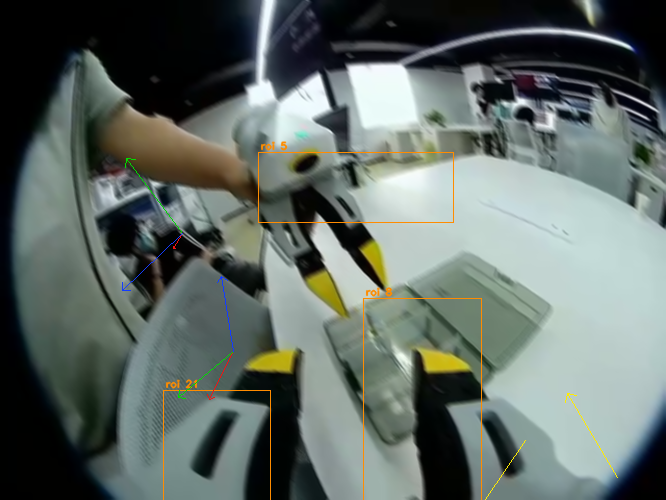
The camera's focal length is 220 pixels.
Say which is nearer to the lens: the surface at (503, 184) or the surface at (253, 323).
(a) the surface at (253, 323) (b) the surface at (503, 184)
(a)
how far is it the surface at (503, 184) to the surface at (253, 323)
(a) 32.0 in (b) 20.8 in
(a)
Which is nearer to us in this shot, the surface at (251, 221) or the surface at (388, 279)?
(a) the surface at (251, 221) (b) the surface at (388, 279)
(b)
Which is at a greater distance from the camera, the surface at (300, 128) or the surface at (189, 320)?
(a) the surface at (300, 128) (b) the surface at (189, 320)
(b)
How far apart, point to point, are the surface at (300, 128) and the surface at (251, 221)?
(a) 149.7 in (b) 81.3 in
(a)
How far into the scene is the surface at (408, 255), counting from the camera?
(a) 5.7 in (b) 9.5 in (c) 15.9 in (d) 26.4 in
(c)
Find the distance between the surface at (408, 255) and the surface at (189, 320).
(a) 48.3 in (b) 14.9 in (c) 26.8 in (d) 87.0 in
(b)
